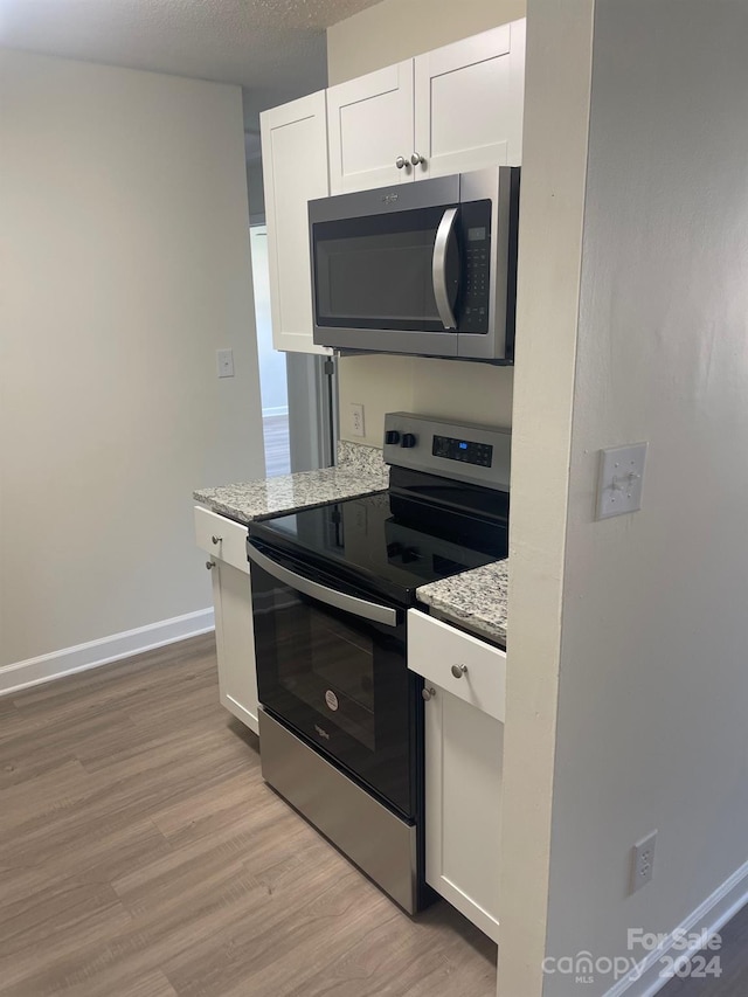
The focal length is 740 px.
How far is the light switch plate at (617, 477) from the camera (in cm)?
124.6
